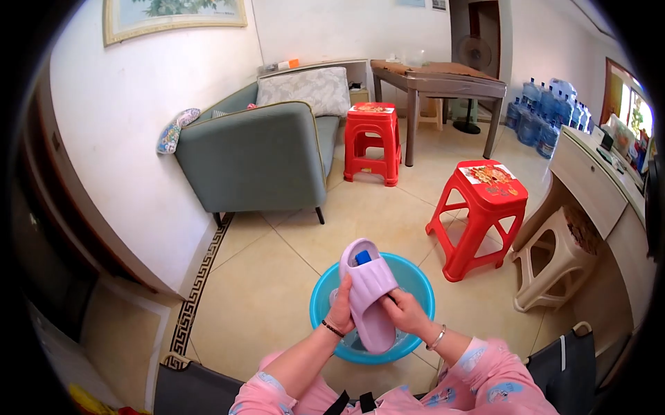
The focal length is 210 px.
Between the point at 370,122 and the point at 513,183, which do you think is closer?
the point at 513,183

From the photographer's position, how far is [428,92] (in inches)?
46.29

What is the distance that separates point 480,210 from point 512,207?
0.571 feet

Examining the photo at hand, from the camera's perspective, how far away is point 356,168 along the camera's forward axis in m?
1.428

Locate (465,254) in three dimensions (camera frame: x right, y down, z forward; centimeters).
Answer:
(55.3, 19.7, 78.6)

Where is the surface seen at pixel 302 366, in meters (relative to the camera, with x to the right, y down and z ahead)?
(-0.061, 0.282, 0.301)

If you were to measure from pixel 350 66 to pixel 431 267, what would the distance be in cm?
205.2

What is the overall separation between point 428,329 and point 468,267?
0.675m

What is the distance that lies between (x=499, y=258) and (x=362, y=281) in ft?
3.205

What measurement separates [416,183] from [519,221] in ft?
2.898

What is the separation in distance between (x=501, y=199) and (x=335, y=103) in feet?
4.577

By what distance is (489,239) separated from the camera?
89.2 centimetres

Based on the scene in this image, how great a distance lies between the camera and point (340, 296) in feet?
1.233

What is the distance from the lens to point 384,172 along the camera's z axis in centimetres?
135.5

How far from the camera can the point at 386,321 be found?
0.389 meters

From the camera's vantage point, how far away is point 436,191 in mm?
1444

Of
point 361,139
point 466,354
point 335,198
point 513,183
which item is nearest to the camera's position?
point 466,354

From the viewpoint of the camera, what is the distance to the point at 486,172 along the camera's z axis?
74.1 centimetres

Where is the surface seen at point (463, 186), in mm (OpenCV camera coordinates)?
(498, -87, 736)

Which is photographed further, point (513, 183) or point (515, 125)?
point (515, 125)

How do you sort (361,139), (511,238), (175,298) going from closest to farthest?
1. (511,238)
2. (175,298)
3. (361,139)

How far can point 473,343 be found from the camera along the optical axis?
10.81 inches

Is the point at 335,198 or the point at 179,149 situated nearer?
the point at 179,149
